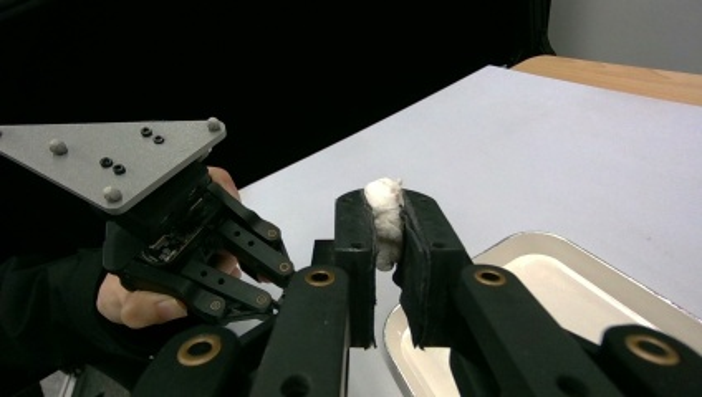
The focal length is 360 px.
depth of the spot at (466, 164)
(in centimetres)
39.5 cm
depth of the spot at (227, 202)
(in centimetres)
20.4 cm
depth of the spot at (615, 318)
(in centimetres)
21.6 cm
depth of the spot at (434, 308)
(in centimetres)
7.8 cm
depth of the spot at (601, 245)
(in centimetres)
26.1 cm
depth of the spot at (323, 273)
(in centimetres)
7.2 cm
